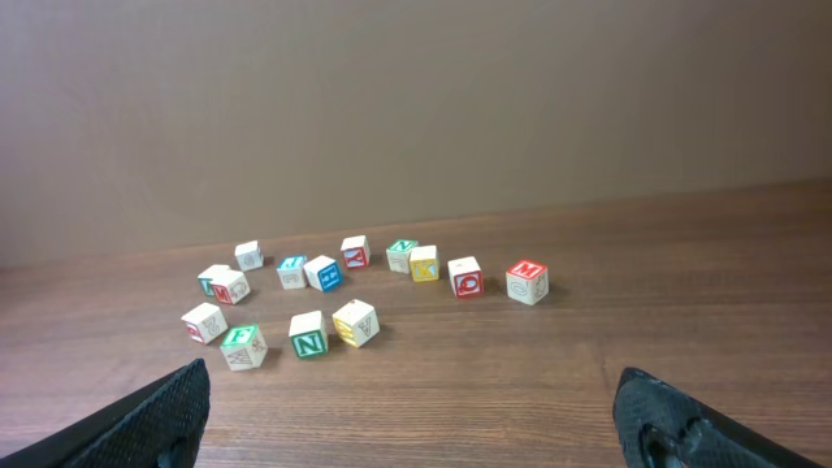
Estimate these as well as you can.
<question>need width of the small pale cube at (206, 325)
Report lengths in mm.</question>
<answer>Around 38 millimeters.</answer>
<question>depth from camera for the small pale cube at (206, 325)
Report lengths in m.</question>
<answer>Around 0.444 meters.</answer>
